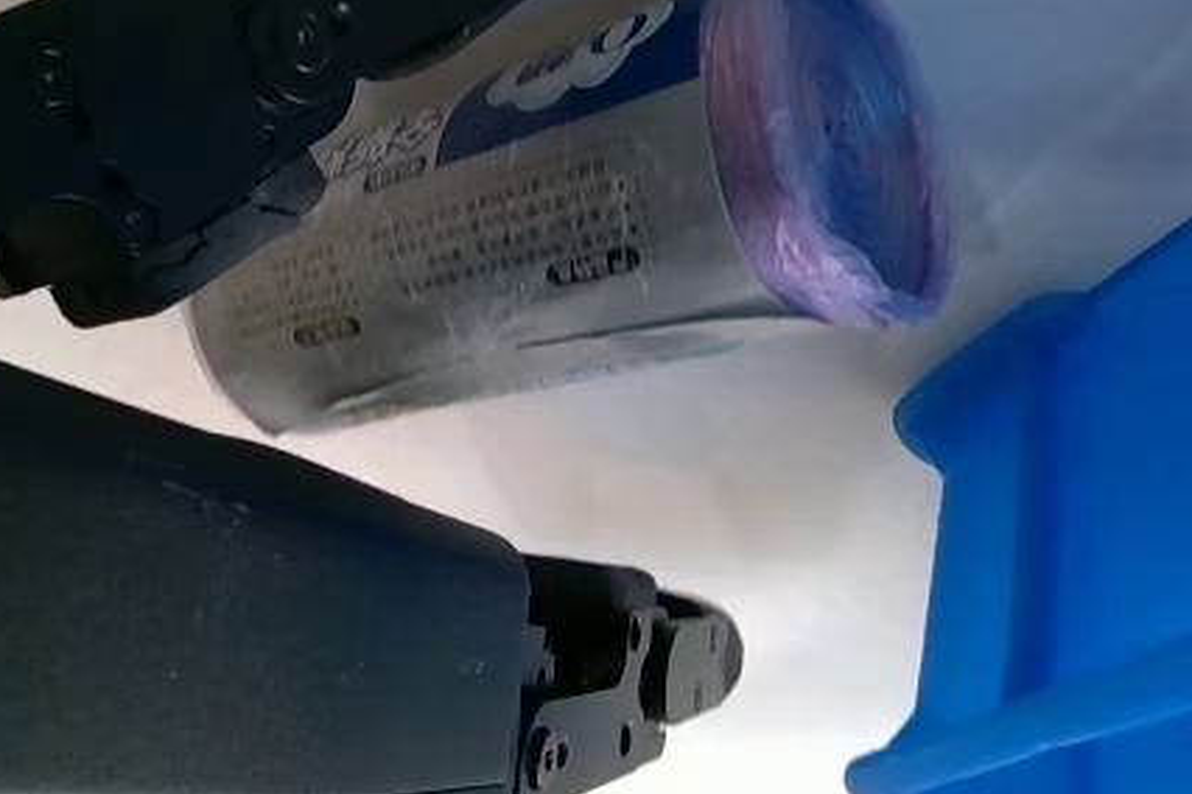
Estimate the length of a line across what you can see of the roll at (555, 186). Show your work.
Real size ≈ 4.3 cm
Opposite edges: (532, 57), (589, 373)
Apparent size = √((589 - 532)² + (373 - 57)²) = 321 px
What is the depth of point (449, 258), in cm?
14.9
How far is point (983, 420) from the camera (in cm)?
17.8
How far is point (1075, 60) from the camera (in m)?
0.15
